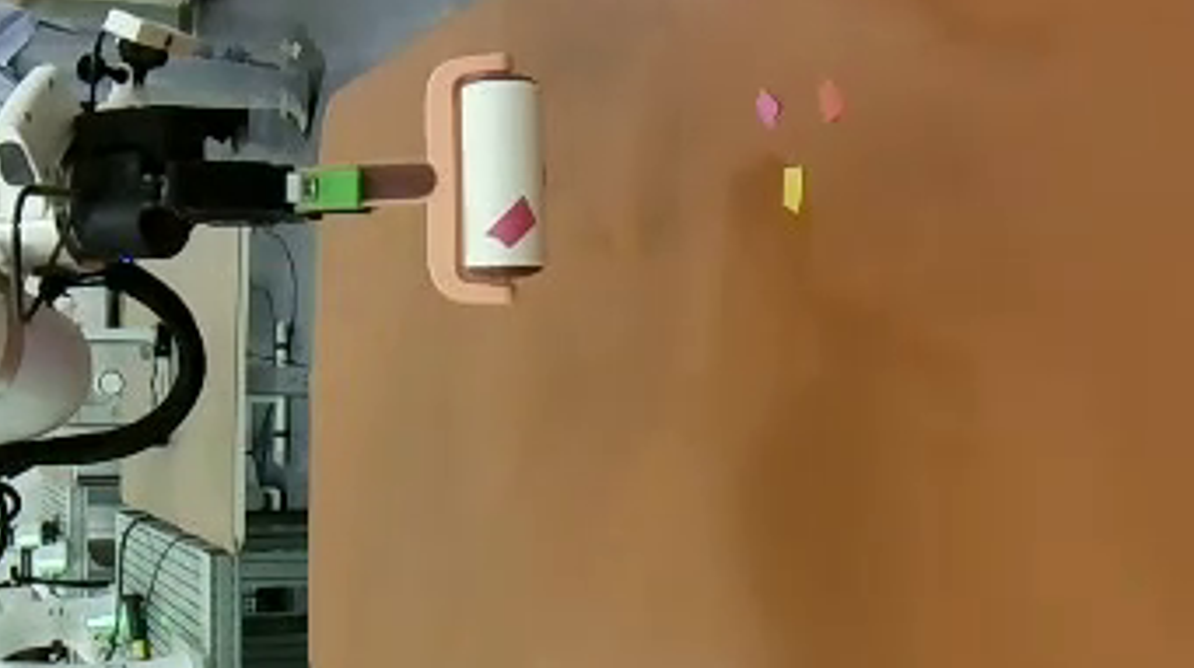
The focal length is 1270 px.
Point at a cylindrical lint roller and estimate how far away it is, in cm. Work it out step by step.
Location: (502, 117)
Endpoints: (502, 78), (502, 271)
Span in the image = 271 - 78 = 193 px
Actual span: about 10.5 cm
Distance from the camera = focal length * actual span / span in the image = 1270 * 10.5 / 193 = 69.1 cm
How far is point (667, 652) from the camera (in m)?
0.720
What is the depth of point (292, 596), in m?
2.365
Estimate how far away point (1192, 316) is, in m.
0.396
